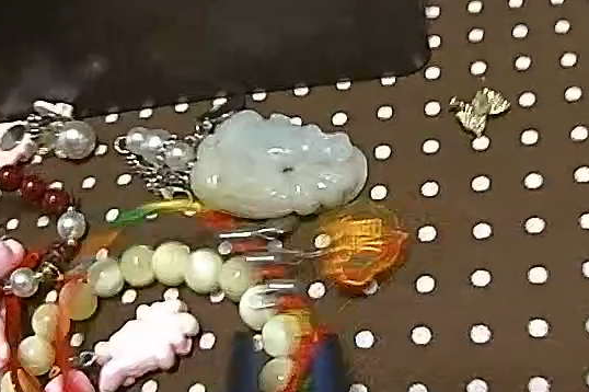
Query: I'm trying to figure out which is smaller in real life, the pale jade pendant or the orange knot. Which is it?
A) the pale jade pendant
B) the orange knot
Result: B)
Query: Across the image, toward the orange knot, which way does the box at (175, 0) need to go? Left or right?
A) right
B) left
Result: A)
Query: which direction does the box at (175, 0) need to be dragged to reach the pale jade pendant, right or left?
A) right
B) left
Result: A)
